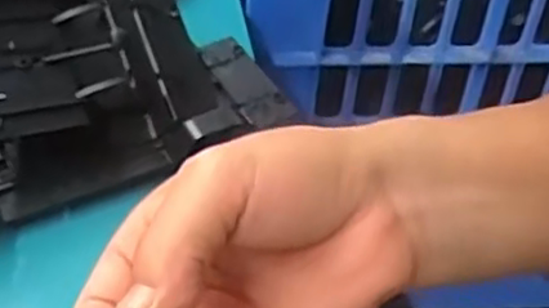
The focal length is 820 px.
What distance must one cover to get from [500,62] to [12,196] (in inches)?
13.89

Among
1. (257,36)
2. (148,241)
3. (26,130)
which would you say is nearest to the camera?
(148,241)

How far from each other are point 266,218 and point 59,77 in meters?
0.16

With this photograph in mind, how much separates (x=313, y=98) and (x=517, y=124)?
0.914 ft

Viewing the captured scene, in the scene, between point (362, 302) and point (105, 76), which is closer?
point (362, 302)

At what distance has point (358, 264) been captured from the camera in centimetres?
26.2

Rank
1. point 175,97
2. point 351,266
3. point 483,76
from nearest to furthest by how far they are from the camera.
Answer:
point 351,266, point 175,97, point 483,76

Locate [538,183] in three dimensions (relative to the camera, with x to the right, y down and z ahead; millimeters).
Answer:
(92, 10, 295)

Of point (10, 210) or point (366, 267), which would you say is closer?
point (366, 267)

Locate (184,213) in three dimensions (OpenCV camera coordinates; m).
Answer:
(-0.026, 0.017, 0.233)

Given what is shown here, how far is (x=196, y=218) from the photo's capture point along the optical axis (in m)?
0.23

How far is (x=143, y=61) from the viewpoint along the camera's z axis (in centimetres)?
38.9

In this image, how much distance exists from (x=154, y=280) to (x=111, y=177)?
0.16 metres

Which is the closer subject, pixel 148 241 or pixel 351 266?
pixel 148 241

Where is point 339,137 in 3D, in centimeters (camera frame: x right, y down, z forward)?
(2.1, -0.5, 27.3)

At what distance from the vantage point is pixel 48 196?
368 mm

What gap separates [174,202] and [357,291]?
0.227 feet

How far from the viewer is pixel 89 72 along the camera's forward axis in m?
0.37

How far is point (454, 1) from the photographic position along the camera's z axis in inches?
21.77

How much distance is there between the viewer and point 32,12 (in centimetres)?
37.2

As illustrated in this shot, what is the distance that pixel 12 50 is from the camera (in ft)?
1.18

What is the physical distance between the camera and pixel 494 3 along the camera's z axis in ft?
1.81

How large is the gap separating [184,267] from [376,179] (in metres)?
0.07
